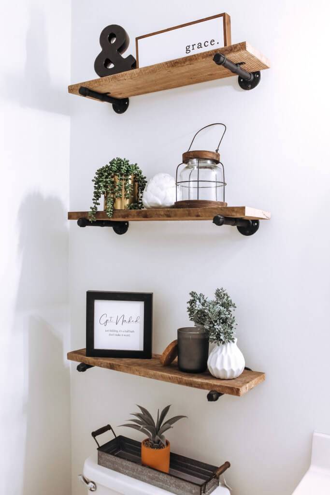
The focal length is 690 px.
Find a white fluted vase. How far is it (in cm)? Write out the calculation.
Pixel: (226, 361)
Opposite edges: (217, 377), (236, 338)
Apparent span = sqrt((236 - 217)**2 + (377 - 338)**2) = 43 px
True span ~ 12.4 cm
Distance from the camera = focal length * true span / apparent span = 690 * 12.4 / 43 = 199.0 cm
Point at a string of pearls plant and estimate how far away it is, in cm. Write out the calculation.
Pixel: (115, 184)
Opposite edges: (88, 213), (137, 166)
Apparent span = sqrt((137 - 88)**2 + (213 - 166)**2) = 68 px
True span ~ 21.4 cm
Distance from the camera = focal length * true span / apparent span = 690 * 21.4 / 68 = 217.1 cm
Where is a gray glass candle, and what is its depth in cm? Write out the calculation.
Pixel: (192, 349)
Opposite edges: (191, 327), (193, 372)
Apparent span = sqrt((193 - 191)**2 + (372 - 327)**2) = 45 px
True span ~ 13.4 cm
Distance from the camera = focal length * true span / apparent span = 690 * 13.4 / 45 = 205.5 cm
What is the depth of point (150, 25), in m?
2.275
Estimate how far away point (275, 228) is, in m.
2.021
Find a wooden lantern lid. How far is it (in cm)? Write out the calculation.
Pixel: (201, 155)
Opposite edges: (182, 155), (220, 155)
Apparent span = 220 - 182 = 38 px
True span ~ 10.8 cm
Distance from the camera = focal length * true span / apparent span = 690 * 10.8 / 38 = 196.1 cm
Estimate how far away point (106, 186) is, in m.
2.127
